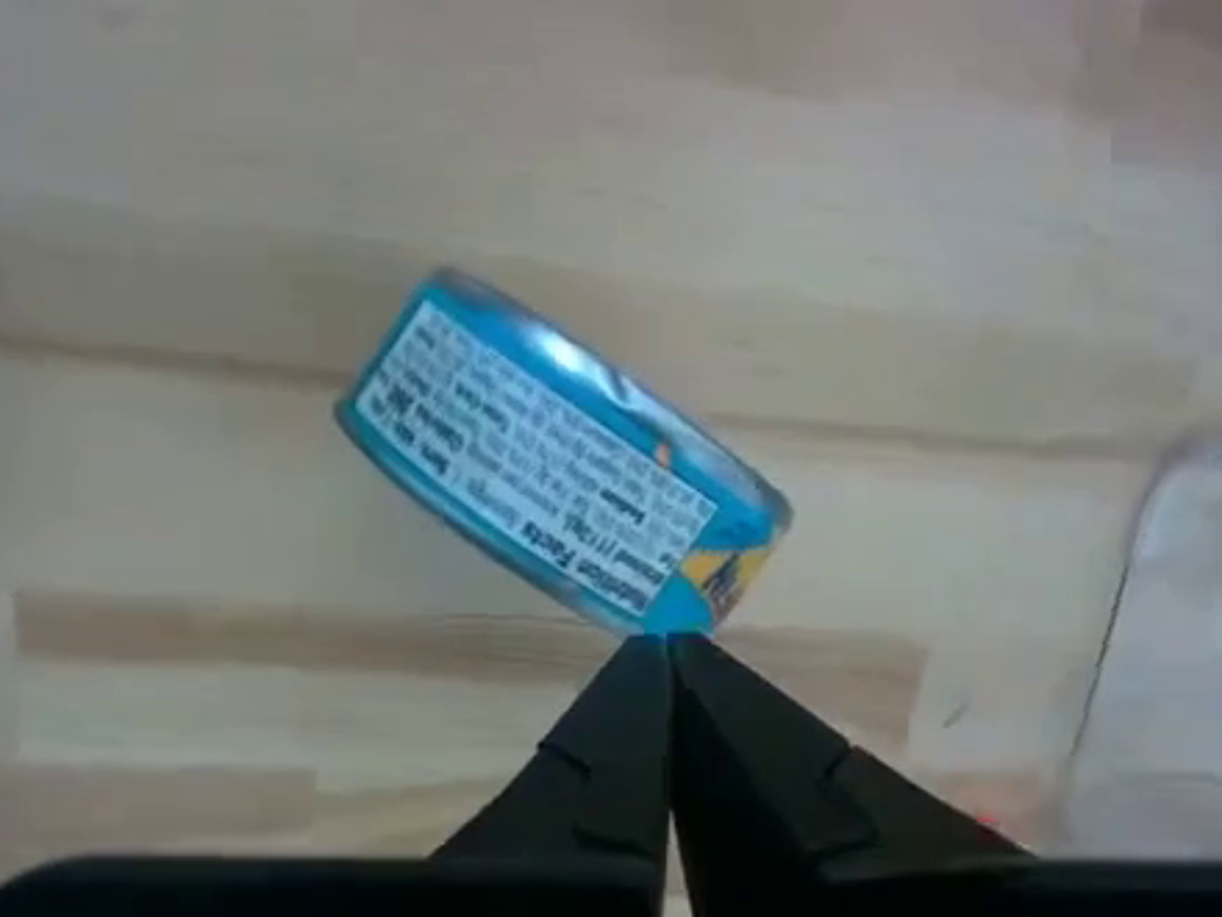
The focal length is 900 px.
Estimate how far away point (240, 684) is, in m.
0.220
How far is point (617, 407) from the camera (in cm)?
13.4
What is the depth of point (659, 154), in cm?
20.5
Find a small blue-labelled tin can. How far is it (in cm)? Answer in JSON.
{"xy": [565, 473], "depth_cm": 13.4}
